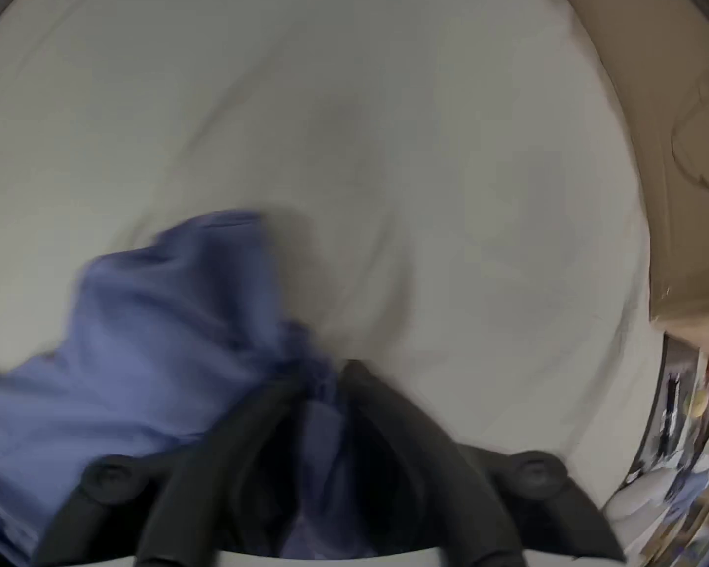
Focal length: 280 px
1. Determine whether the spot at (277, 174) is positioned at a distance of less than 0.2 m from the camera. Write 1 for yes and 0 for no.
1
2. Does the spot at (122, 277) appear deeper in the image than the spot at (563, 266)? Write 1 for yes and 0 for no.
0
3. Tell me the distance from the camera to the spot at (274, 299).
~0.106 m
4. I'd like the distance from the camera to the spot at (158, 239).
~0.102 m
